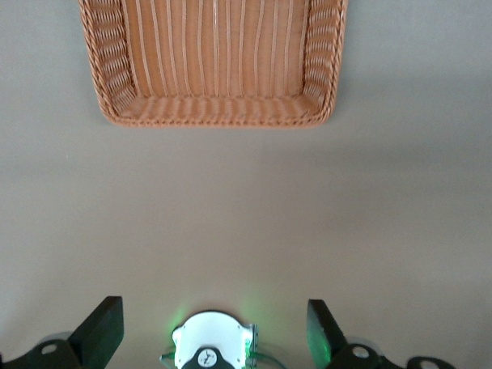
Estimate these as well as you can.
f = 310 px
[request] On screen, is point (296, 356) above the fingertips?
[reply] No.
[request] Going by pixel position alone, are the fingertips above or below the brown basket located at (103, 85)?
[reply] Below.
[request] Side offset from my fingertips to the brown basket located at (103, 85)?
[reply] 178 millimetres to the left.
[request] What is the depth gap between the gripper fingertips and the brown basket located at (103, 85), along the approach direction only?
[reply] 299 millimetres.
